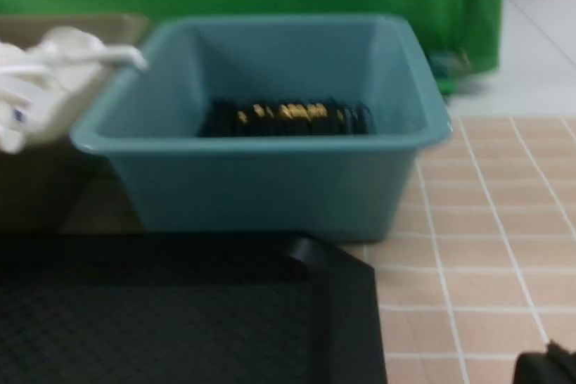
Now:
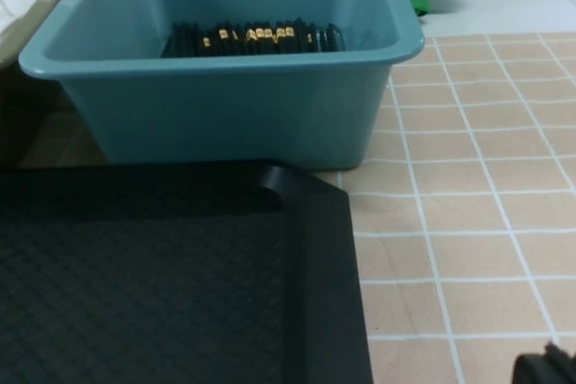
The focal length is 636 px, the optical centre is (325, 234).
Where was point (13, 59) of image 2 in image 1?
[64, 134]
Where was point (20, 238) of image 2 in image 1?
[57, 301]
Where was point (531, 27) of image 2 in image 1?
[553, 109]
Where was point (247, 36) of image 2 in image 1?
[281, 112]
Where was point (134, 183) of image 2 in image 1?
[168, 251]
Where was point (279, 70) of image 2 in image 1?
[311, 150]
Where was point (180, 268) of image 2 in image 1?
[209, 335]
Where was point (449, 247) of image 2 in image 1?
[472, 323]
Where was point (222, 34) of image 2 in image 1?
[257, 108]
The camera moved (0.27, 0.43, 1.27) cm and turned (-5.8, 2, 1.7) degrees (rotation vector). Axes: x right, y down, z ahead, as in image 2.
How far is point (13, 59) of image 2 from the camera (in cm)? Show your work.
In image 1: (64, 134)
Lens distortion: small
With the camera's turn undone = (64, 134) rotated by (5.8, -2, -1.7) degrees = (28, 73)
Parallax in x = 28 - 13 = 15 px
Pixels from centre = 28 - 325 = -297 px
Depth = (focal length · move right - pixels from centre · move ahead) / parallax = (636 · 0.27 - (-297) · 1.27) / 15 = (171.72 - (-377.19)) / 15 = 548.91 / 15 = 36.6 cm
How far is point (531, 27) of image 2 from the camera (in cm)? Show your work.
In image 1: (553, 109)
Lens distortion: small
With the camera's turn undone = (553, 109) rotated by (5.8, -2, -1.7) degrees = (529, 36)
Parallax in y = 36 - 27 = 9 px, too small to triangulate
Depth by eye ≈ 62.2 cm
